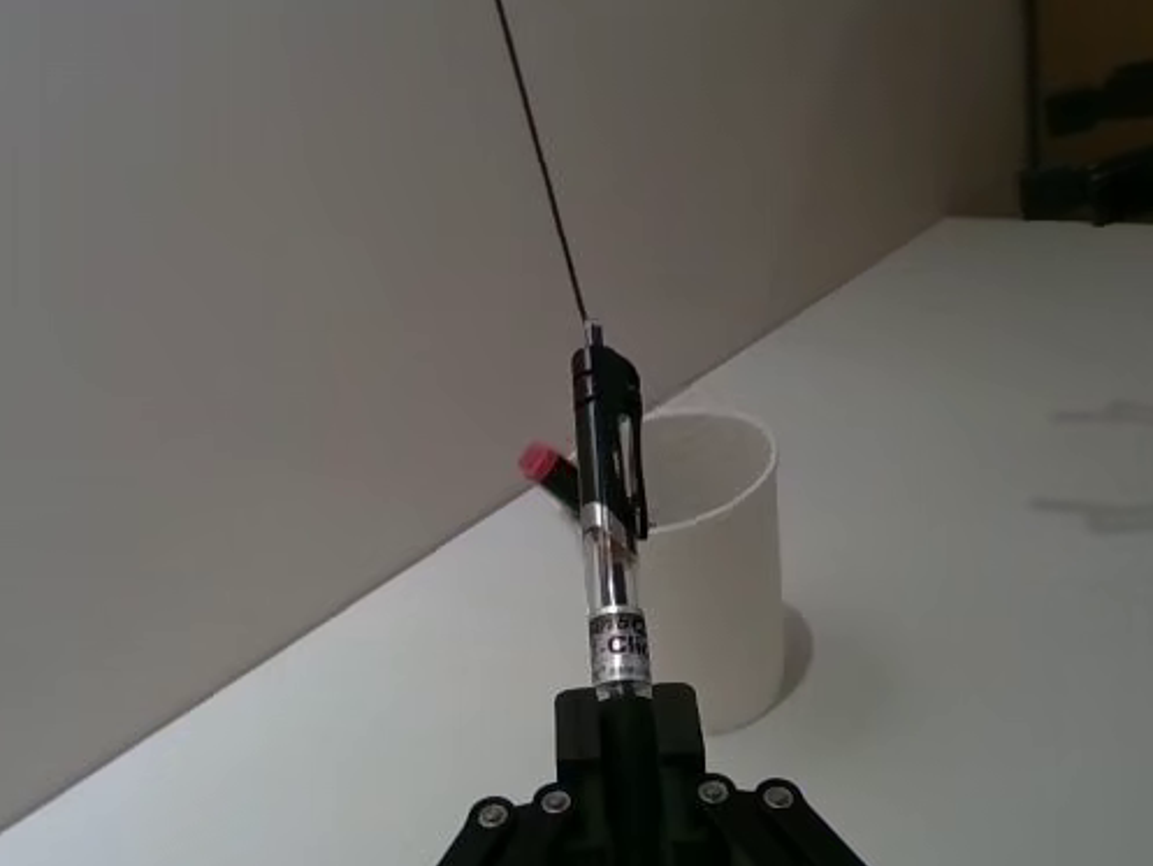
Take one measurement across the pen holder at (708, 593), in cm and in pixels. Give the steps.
True span ≈ 13.1 cm
Edge pixels: (703, 411), (717, 733)
Span in pixels = sqrt((717 - 703)^2 + (733 - 411)^2) = 322 px
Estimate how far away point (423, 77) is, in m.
0.495
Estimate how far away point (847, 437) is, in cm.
55.3
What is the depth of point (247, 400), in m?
0.469
